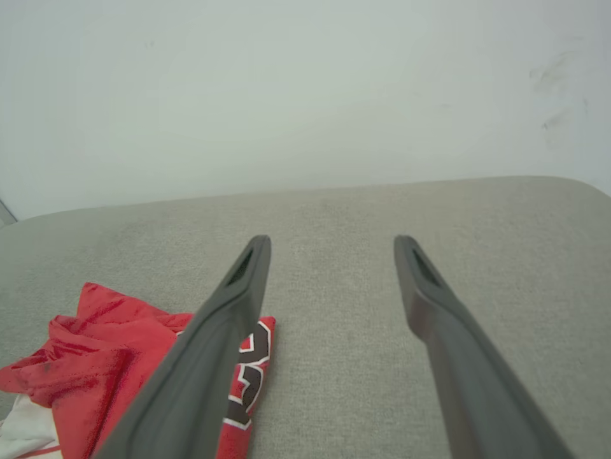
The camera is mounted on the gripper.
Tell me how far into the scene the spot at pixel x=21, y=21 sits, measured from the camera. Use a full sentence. Looking through the camera, the spot at pixel x=21, y=21 is about 0.613 m away.
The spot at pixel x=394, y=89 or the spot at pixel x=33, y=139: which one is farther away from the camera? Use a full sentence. Between the spot at pixel x=394, y=89 and the spot at pixel x=33, y=139, the object deeper in the scene is the spot at pixel x=33, y=139.
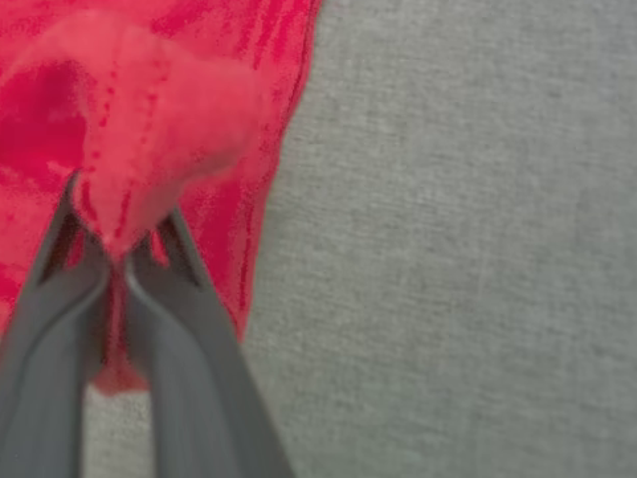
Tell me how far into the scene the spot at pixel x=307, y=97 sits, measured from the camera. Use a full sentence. Looking through the camera, the spot at pixel x=307, y=97 is about 0.195 m away.
